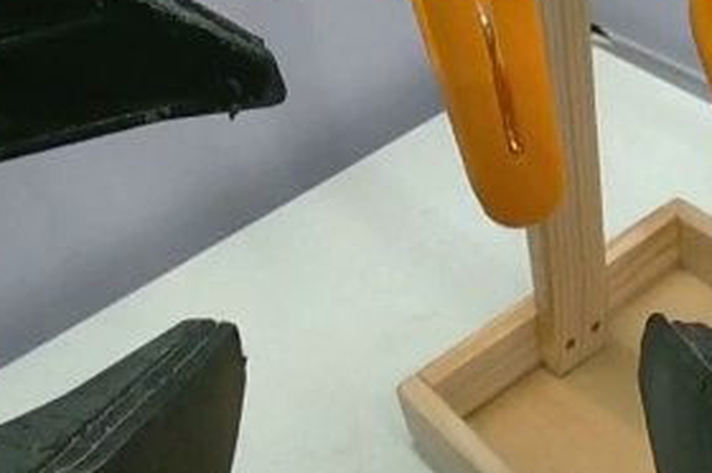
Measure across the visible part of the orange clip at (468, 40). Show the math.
Physical size ~ 1.9 cm
Edges: (429, 51), (540, 23)
Apparent size = sqrt((540 - 429)**2 + (51 - 23)**2) = 114 px
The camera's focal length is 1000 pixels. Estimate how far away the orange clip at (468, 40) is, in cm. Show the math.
Depth = focal length * physical size / apparent size = 1000 * 1.9 / 114 = 16.7 cm
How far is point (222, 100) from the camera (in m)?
0.201
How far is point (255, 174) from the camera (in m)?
0.852
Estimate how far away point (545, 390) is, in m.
0.636
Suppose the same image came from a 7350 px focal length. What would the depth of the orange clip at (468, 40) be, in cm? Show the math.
Depth = focal length * physical size / apparent size = 7350 * 1.9 / 114 = 122.5 cm
